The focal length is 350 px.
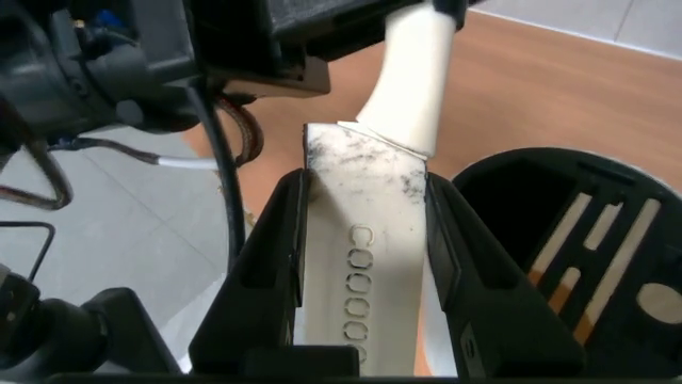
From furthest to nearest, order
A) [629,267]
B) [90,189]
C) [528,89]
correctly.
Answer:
[90,189] → [528,89] → [629,267]

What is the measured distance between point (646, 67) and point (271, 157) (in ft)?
1.954

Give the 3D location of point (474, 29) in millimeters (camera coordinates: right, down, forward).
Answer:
(266, -321, 696)

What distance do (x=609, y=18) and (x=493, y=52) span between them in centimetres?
16.7

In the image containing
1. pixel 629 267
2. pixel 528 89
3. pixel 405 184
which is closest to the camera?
pixel 405 184

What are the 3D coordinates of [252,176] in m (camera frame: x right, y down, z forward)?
(-0.145, -0.023, 0.576)

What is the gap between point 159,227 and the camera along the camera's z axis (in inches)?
46.26

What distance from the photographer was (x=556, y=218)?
8.25 inches

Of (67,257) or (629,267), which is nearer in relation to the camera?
(629,267)

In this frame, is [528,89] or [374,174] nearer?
[374,174]

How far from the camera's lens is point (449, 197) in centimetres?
11.0

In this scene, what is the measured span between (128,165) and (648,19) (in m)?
1.179

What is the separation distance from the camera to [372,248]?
0.119 metres

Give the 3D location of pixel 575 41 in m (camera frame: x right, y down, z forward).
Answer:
(0.406, -0.258, 0.603)

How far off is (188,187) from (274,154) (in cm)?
67.2

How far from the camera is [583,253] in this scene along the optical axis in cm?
19.4

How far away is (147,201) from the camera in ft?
3.600

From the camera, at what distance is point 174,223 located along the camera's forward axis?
119.8 cm

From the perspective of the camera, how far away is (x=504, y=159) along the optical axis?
233mm

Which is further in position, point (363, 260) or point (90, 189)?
point (90, 189)

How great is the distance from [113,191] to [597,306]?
45.75 inches

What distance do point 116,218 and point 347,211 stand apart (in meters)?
1.182

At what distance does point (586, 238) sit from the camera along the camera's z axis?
199 millimetres
